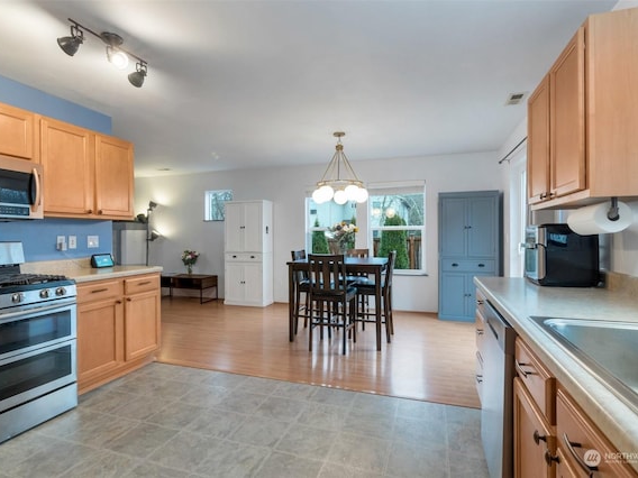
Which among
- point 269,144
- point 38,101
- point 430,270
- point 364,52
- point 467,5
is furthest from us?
point 430,270

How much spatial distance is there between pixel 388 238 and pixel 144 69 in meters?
4.16

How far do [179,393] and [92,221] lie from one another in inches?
72.2

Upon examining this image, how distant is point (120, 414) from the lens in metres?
2.25

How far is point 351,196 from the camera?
12.6 feet

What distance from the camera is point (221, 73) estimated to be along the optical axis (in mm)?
2493

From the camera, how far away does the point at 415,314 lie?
513 centimetres

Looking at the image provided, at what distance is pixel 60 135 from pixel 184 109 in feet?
3.50

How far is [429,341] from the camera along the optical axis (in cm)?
384

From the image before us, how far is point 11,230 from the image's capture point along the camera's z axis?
2.46m

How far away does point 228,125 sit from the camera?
3668 mm

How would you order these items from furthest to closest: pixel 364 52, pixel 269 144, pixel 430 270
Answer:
pixel 430 270 > pixel 269 144 > pixel 364 52

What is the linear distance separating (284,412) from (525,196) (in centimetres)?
361

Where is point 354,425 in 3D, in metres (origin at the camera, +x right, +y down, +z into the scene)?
(0.23, 1.21, 2.16)

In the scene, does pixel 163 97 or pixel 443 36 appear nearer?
pixel 443 36

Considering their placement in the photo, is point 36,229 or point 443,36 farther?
point 36,229

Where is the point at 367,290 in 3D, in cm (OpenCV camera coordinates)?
(58, 61, 398)

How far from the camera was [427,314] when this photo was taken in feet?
16.8

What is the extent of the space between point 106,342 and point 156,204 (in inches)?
184

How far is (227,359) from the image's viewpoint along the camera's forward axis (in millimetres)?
3288

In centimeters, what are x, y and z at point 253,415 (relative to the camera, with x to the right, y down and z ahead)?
(-45, 122, 227)

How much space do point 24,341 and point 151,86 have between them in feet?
6.83

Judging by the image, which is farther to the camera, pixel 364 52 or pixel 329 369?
pixel 329 369
